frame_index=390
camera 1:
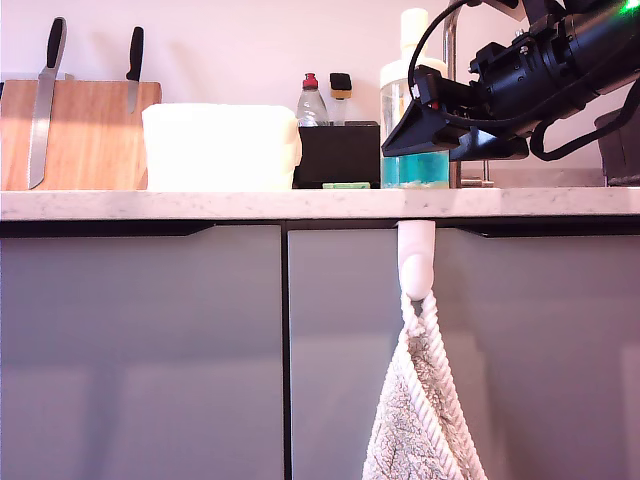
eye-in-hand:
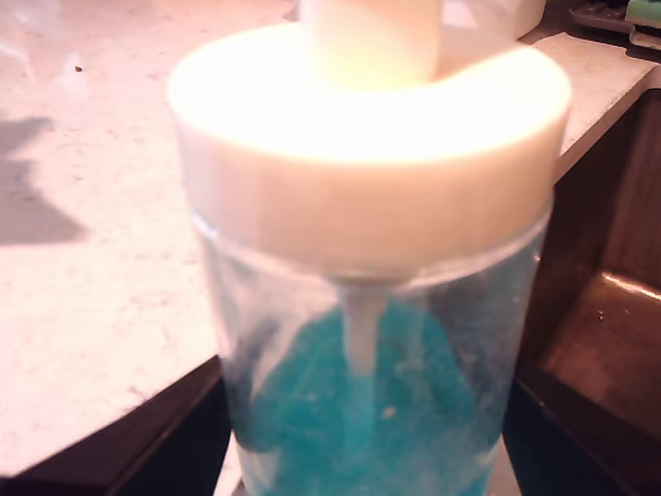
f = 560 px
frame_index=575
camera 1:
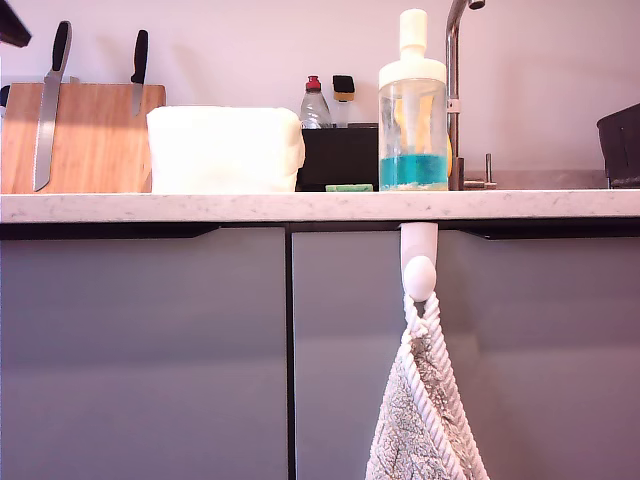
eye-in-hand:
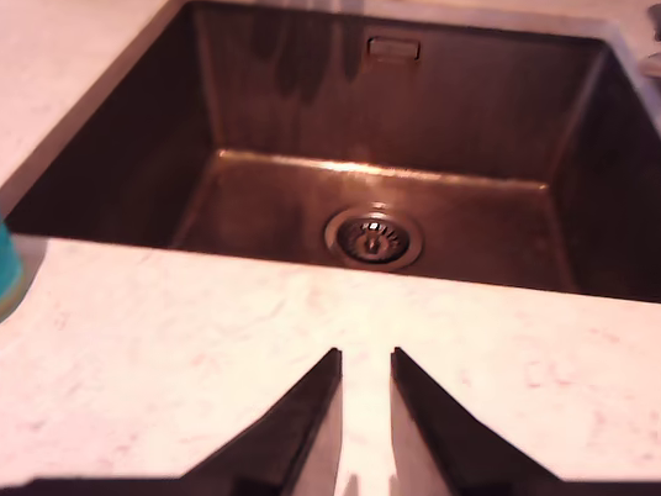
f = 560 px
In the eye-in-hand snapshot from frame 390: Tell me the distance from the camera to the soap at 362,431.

Maybe 90 millimetres.

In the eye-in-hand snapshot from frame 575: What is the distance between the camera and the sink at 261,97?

Around 676 millimetres.

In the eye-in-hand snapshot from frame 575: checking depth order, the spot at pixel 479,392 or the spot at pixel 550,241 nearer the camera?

the spot at pixel 479,392

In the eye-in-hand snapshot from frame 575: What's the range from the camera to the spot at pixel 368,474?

It's about 220 millimetres away.

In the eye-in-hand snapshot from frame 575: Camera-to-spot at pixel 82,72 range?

I'd estimate 437 millimetres.

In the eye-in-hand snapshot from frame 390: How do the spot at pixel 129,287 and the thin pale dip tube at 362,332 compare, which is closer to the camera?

The thin pale dip tube at 362,332 is closest.

